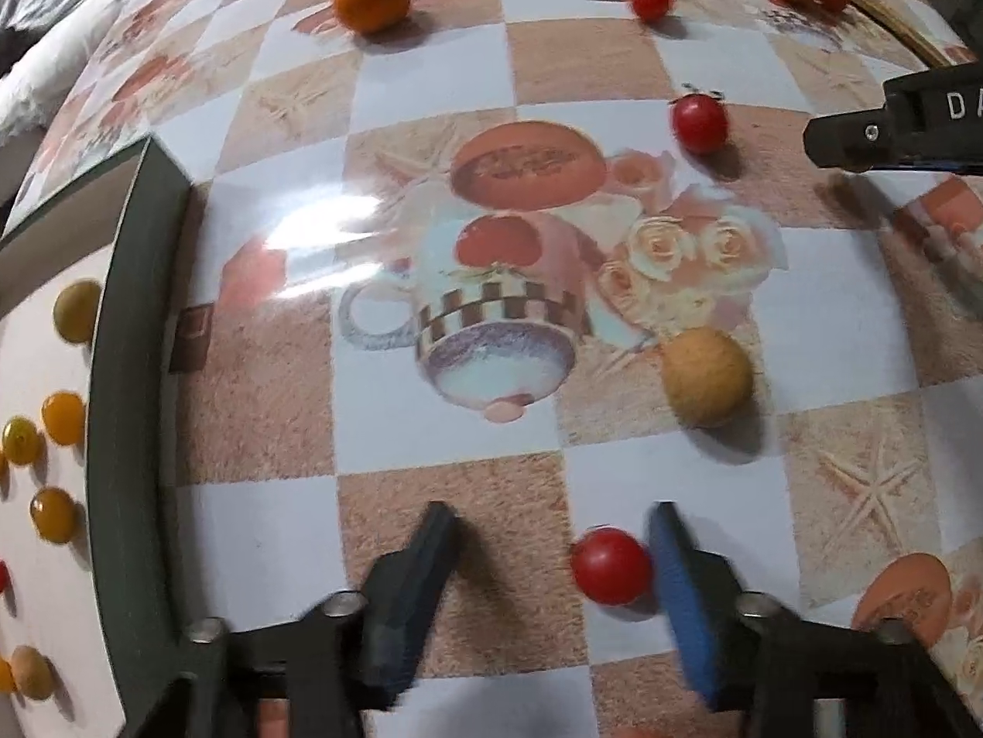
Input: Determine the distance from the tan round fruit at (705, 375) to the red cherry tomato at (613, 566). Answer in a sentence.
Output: Taking depth into account, the tan round fruit and the red cherry tomato are 2.1in apart.
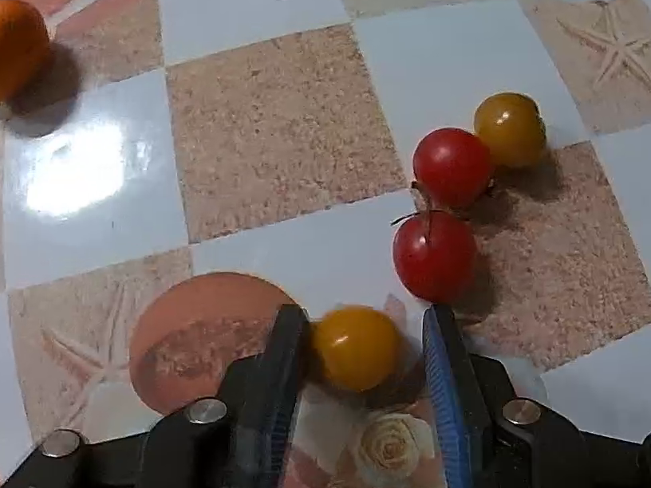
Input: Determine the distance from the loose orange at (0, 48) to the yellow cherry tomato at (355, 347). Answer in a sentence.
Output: Taking depth into account, the loose orange and the yellow cherry tomato are 5.8in apart.
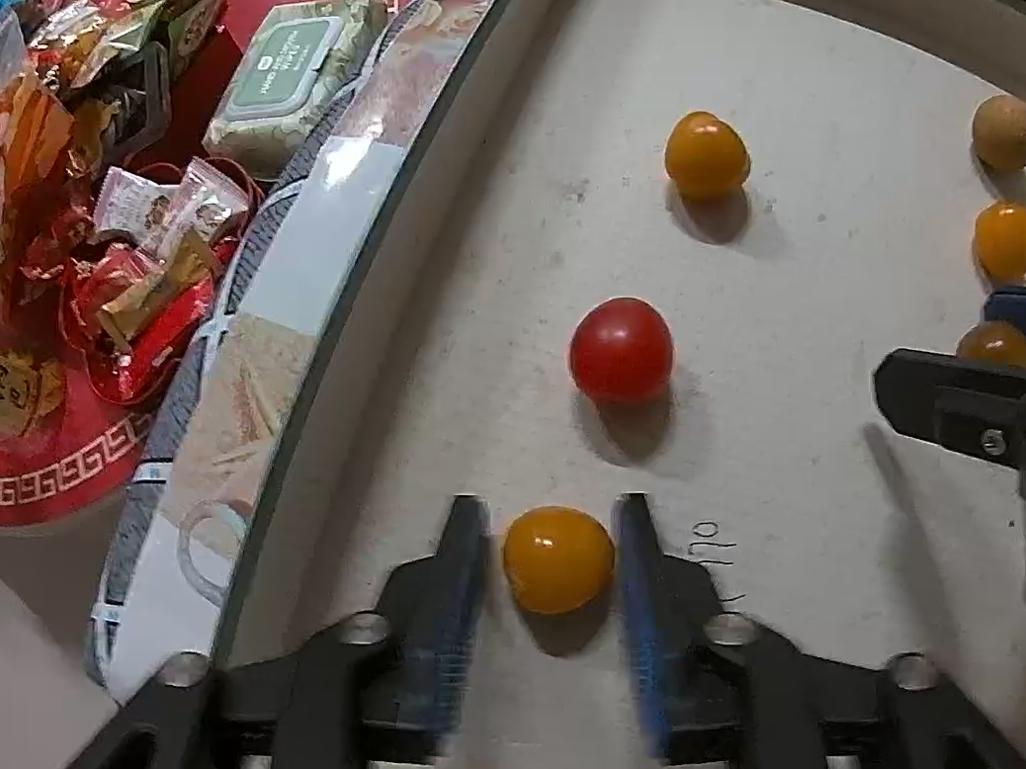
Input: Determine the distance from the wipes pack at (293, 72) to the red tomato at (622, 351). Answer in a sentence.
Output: Taking depth into account, the wipes pack and the red tomato at (622, 351) are 14.0in apart.
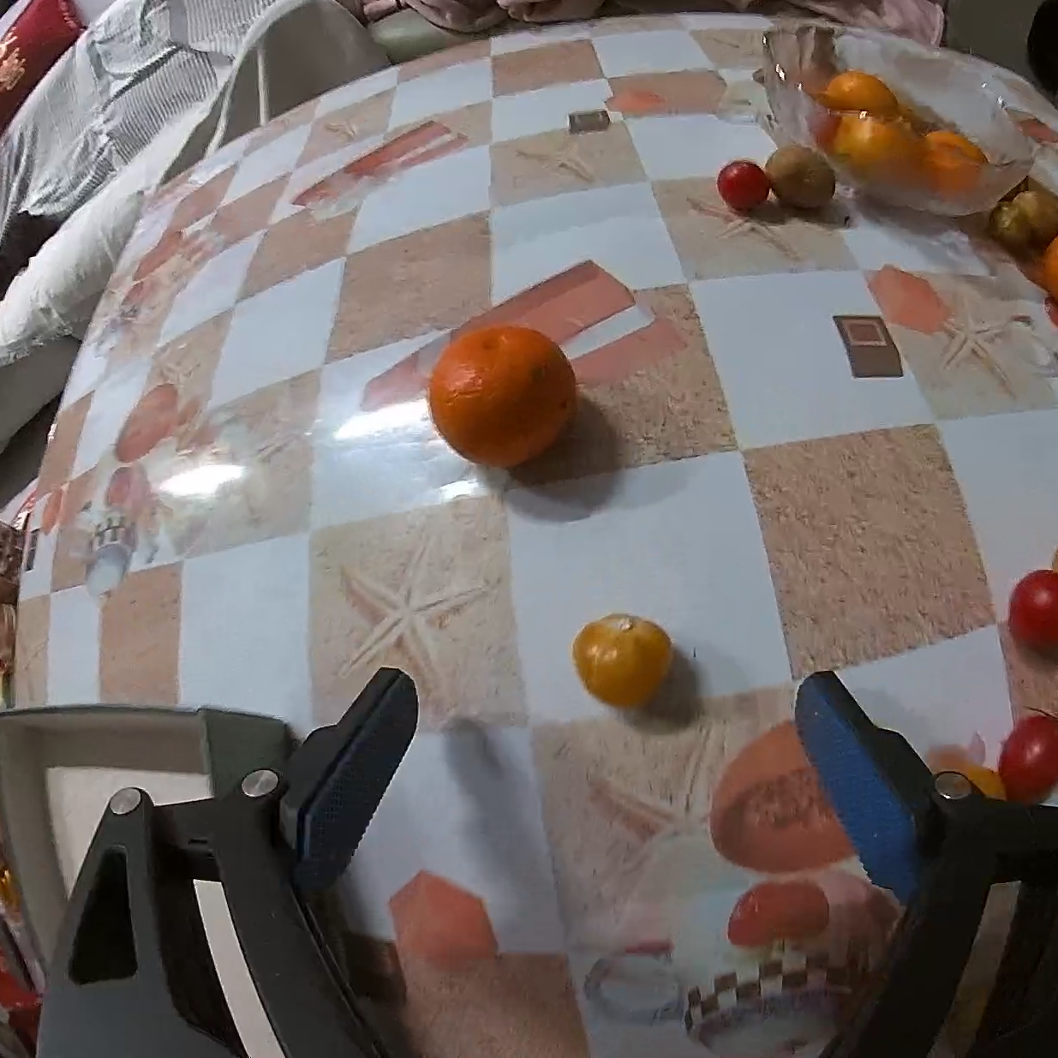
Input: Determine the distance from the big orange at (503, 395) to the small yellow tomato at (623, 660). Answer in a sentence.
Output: Taking depth into account, the big orange and the small yellow tomato are 2.6in apart.
